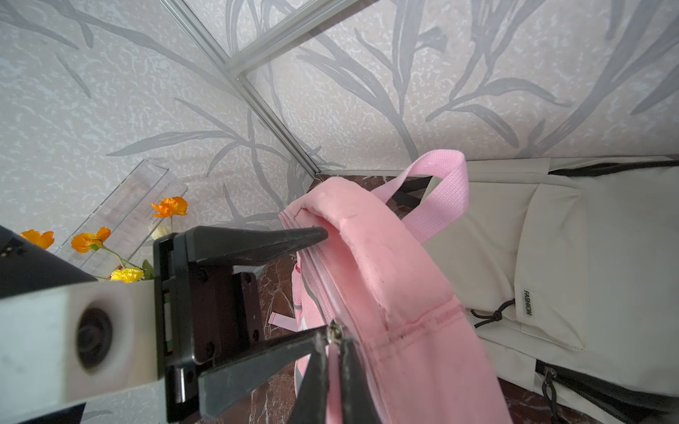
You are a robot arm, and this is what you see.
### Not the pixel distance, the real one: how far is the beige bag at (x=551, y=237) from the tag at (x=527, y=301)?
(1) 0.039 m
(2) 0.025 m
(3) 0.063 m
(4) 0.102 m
4

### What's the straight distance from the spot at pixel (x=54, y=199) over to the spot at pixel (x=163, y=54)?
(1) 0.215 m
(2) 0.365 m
2

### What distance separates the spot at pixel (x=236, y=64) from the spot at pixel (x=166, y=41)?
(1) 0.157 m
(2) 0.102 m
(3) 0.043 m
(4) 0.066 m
1

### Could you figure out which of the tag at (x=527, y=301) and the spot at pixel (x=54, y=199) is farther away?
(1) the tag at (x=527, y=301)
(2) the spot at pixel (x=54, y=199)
2

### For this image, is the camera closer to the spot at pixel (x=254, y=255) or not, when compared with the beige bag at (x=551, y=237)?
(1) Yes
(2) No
1

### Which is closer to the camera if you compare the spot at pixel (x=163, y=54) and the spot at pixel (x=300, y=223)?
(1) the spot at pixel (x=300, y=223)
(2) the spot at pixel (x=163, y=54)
1

